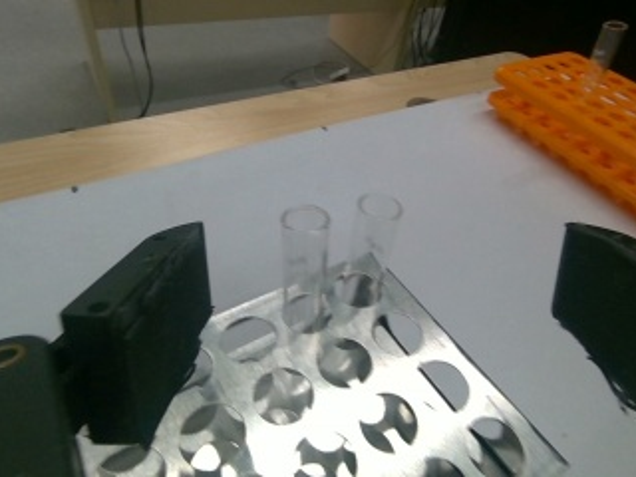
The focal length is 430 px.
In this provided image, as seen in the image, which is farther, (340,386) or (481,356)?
(481,356)

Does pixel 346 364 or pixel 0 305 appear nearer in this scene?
pixel 346 364

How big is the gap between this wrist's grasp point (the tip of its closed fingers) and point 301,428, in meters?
0.056

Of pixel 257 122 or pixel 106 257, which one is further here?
pixel 257 122

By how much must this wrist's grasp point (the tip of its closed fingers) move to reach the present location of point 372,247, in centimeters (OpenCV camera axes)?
(0.4, -0.3, 4.4)

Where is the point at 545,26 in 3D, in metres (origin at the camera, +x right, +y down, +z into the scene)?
(0.644, -0.598, 1.179)

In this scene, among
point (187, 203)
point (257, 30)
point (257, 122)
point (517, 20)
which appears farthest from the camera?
point (257, 30)

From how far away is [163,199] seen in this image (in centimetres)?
29.6

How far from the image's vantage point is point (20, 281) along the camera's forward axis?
0.239m

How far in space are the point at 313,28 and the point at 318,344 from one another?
2483mm

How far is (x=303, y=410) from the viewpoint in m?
0.131

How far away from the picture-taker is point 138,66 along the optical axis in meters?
1.809

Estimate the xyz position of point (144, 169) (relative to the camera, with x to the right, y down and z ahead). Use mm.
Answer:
(-137, -54, 346)

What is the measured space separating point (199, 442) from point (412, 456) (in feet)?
0.201

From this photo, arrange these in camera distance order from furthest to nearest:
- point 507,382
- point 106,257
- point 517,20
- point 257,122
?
point 517,20 > point 257,122 > point 106,257 > point 507,382

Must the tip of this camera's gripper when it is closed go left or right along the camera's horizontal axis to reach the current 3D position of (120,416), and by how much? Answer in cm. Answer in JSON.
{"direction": "left", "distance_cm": 4.7}

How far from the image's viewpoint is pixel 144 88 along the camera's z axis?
1689 mm

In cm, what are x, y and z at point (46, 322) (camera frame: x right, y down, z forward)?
(-13.7, 4.3, 22.3)

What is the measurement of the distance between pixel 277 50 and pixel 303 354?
2.175 m

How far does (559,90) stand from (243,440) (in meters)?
0.396

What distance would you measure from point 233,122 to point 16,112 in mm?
1545

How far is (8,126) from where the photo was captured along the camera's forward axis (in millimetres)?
1484

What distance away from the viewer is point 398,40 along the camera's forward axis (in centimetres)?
174.8

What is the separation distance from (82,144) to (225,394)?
1.015ft

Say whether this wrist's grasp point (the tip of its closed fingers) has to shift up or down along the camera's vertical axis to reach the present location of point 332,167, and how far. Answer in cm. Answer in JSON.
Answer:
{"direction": "up", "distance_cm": 6.2}

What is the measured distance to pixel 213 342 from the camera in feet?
0.476

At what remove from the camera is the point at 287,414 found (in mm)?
130
